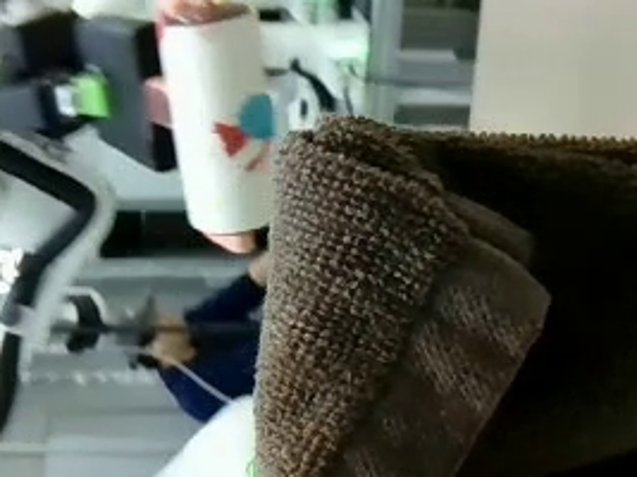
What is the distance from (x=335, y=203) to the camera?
11.2 cm

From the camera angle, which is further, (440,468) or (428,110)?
(428,110)

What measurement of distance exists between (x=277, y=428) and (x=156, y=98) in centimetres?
35.6

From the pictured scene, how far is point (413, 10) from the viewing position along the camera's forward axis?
2200 mm

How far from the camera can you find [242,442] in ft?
2.321

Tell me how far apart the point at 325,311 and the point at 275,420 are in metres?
0.018

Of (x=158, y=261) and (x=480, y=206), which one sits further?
(x=158, y=261)

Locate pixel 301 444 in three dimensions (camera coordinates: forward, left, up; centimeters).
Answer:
(11.6, 0.2, -2.8)

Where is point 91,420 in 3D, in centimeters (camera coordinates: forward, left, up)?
(437.4, 118.0, -95.4)

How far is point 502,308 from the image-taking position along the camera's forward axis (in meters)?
0.110

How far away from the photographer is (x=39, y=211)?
0.647 metres

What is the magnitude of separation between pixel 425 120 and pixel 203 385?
106.3 centimetres

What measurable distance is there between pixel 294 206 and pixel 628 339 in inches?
2.12

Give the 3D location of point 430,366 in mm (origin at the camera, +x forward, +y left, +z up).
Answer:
(112, -15, -17)

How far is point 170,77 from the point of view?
0.395 m

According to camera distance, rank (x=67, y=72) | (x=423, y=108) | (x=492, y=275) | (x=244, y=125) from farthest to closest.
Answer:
1. (x=423, y=108)
2. (x=67, y=72)
3. (x=244, y=125)
4. (x=492, y=275)

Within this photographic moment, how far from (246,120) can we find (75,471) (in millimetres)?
4041

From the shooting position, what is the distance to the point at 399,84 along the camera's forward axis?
2143 mm

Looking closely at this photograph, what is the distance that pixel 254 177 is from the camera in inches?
15.93

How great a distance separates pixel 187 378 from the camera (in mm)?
2661

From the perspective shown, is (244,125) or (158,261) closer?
(244,125)

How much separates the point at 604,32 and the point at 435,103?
5.589 feet

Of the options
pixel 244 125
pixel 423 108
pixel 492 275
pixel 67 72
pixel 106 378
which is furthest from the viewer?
pixel 106 378
